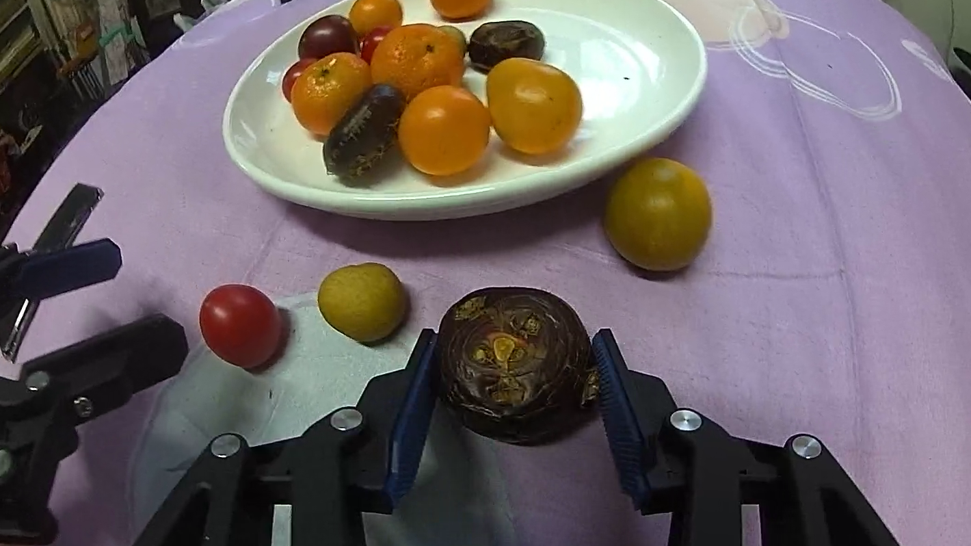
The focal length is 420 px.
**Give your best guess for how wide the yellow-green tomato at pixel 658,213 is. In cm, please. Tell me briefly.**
It measures about 3.7 centimeters.

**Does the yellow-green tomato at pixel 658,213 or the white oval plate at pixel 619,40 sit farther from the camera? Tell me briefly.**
That's the white oval plate.

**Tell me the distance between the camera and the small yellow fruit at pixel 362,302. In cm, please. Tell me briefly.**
Somewhere near 11.9 centimeters.

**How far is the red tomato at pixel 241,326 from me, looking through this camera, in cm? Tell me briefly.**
Around 11.3 centimeters.

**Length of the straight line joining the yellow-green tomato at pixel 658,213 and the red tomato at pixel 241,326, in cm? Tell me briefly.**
approx 13.8 centimeters

